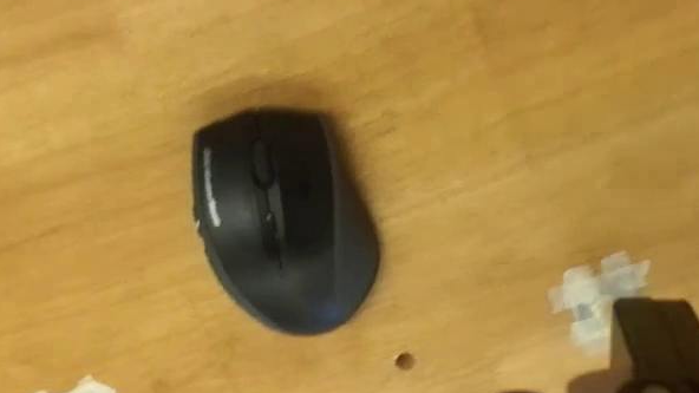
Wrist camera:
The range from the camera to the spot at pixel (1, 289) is 40.8 centimetres.
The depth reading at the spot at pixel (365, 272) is 38.5 centimetres.
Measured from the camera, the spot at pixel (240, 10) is 35.9 centimetres away.
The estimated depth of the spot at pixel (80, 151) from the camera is 38.4 centimetres.
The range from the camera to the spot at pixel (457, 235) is 38.9 centimetres.
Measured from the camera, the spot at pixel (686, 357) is 13.3 centimetres away.
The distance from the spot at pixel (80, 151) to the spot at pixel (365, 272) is 12.7 centimetres.
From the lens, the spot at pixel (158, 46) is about 36.6 centimetres away.
